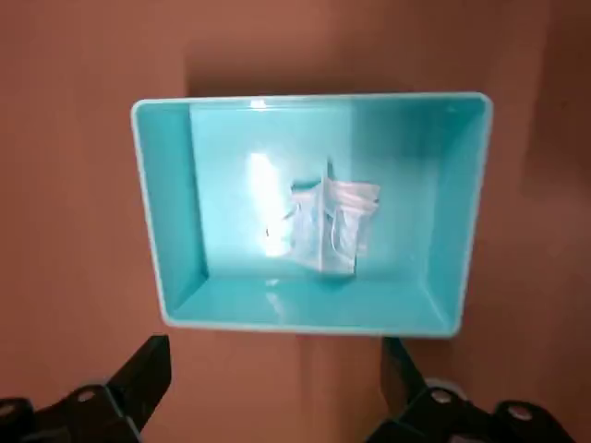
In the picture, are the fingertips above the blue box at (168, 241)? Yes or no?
no

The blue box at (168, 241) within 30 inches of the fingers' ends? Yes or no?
yes

